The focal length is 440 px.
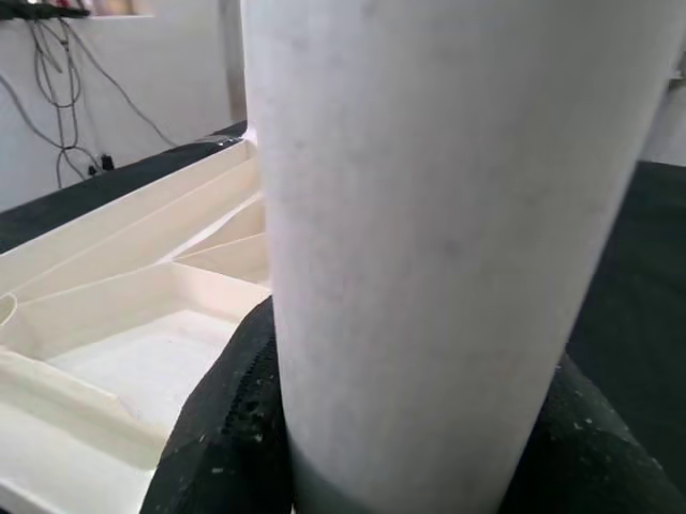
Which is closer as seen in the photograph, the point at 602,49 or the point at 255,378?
the point at 602,49

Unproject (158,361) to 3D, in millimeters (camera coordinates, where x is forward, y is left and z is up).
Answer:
(268, 115, -67)

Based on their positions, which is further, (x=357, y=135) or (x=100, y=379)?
(x=100, y=379)

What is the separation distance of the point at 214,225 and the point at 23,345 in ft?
0.586

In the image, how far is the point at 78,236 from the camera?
0.345 meters

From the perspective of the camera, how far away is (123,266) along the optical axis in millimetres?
336

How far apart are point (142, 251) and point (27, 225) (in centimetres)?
14.0

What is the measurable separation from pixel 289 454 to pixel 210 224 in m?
0.366

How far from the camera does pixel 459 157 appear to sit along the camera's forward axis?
0.144 feet

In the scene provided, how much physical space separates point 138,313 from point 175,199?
158 millimetres

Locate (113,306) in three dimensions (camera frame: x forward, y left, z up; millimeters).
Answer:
(293, 156, -36)

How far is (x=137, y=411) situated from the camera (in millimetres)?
235

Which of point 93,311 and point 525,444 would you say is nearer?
point 525,444

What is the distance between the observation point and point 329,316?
0.057 m

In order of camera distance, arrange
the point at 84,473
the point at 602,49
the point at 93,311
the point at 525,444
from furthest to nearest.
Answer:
the point at 93,311
the point at 84,473
the point at 525,444
the point at 602,49

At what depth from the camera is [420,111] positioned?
0.043 meters

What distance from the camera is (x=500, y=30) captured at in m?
0.039

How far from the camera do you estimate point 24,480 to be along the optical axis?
19.6 centimetres

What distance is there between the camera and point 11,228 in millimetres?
396

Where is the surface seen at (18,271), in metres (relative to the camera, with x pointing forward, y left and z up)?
(0.307, 0.231, -0.013)

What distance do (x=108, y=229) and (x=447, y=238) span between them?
38.1 centimetres

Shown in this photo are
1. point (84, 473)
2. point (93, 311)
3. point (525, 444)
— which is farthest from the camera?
point (93, 311)

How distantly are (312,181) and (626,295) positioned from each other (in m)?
0.361
